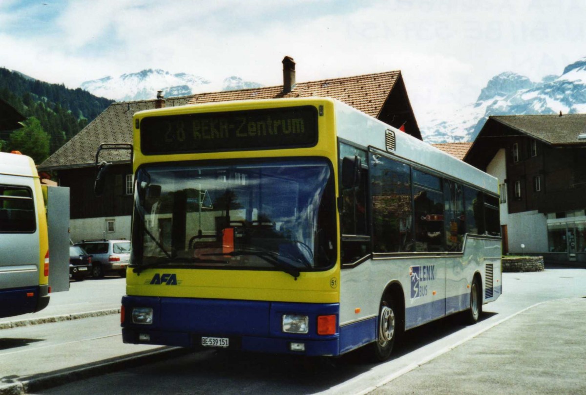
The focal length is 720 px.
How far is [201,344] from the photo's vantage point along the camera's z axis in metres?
7.39

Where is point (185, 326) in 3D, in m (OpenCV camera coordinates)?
(-1.11, 1.33, 7.49)

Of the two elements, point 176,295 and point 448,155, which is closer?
point 176,295

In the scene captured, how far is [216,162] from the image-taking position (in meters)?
7.59

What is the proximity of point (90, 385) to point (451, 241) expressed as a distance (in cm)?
658

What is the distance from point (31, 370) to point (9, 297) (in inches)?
119

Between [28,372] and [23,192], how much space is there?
4.32 metres

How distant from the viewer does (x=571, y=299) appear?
1859 cm

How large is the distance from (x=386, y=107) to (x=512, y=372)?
28.1 m

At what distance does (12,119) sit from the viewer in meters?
37.0

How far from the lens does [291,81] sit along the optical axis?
1513 inches

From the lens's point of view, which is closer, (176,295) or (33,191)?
(176,295)

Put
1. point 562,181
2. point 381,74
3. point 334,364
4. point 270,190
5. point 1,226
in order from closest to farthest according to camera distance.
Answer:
point 270,190 < point 334,364 < point 1,226 < point 381,74 < point 562,181

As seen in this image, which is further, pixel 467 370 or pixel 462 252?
pixel 462 252

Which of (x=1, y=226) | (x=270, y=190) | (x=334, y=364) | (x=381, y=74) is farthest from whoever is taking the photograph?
(x=381, y=74)

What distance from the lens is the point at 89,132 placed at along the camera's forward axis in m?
52.5

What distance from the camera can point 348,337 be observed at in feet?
24.5

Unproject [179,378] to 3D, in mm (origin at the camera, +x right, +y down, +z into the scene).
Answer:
(-1232, 1958, 7859)

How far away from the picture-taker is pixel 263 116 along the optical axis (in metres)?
7.59

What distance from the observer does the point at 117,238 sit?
46781mm

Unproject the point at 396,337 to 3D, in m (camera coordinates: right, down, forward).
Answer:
(1.31, 1.78, 9.20)

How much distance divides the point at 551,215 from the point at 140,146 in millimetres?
44318

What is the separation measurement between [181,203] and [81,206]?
43.0 meters
